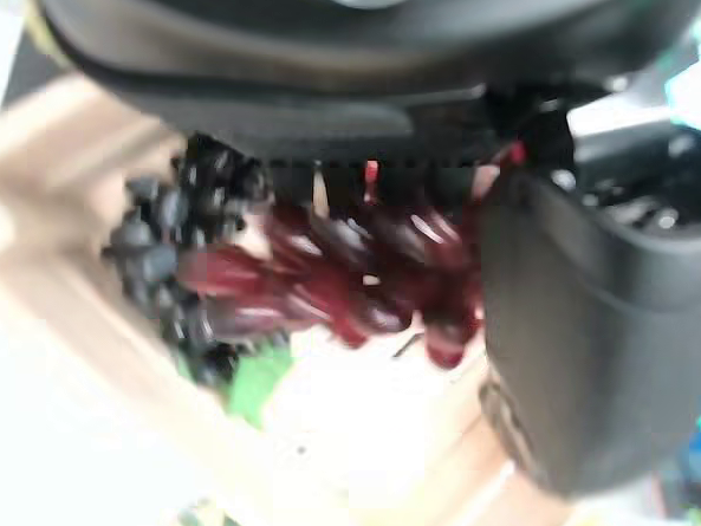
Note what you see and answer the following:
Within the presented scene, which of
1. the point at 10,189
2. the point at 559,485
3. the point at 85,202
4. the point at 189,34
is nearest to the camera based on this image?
the point at 189,34

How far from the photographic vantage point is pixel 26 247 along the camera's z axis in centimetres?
18.5

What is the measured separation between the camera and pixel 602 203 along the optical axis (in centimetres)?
6.0

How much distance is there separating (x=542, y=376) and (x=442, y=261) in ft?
0.14

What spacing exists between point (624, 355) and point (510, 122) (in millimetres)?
43

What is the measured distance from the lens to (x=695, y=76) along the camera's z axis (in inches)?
8.02

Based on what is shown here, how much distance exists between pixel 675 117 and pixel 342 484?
1.010 ft

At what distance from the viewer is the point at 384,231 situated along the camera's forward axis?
0.10 m

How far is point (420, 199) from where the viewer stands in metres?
0.10

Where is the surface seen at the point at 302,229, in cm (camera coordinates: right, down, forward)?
(-1.4, -1.0, 10.6)

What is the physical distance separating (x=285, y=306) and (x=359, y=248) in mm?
27

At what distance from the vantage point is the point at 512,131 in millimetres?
65

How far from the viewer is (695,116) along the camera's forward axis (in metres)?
0.22

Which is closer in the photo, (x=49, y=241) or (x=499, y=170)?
(x=499, y=170)

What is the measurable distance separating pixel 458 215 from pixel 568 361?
48 millimetres

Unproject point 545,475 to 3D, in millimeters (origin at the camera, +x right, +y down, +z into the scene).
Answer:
(56, 60, 100)

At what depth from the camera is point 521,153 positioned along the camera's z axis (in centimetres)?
6.6

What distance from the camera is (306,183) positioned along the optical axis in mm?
102

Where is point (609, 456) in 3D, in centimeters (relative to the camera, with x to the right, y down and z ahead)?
(5.9, 4.4, 7.9)

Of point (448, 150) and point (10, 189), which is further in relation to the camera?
point (10, 189)

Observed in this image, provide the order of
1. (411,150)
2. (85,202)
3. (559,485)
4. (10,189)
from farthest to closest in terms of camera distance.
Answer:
(85,202) → (10,189) → (559,485) → (411,150)

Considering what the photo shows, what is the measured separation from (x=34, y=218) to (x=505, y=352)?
0.750 feet

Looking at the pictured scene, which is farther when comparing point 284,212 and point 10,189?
point 10,189
